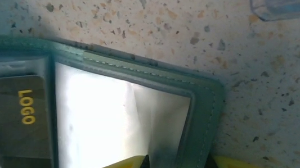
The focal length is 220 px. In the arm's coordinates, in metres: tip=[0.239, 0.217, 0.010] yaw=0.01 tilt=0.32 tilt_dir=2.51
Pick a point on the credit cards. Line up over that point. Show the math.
Credit cards: pixel (20, 116)
Where the gripper would land: (178, 166)
Gap right in the picture ≈ -0.069 m
Gap up in the picture ≈ 0.021 m
Picture right, in the arm's axes = (cos(yaw), sin(yaw)) = (cos(0.01), sin(0.01)) = (1.000, 0.010)
Picture up, in the arm's axes = (-sin(yaw), cos(yaw)) = (-0.010, 1.000)
Move = gap right × picture right + gap up × picture up = -0.069 × (1.000, 0.010) + 0.021 × (-0.010, 1.000) = (-0.069, 0.020) m
Goal = tip + move = (0.239, 0.217) + (-0.069, 0.020) = (0.170, 0.237) m
Distance to move = √((-0.069)² + 0.020²) = 0.072 m
Lined up before the move (within 0.02 m)? 0.072 ≥ 0.02, so no
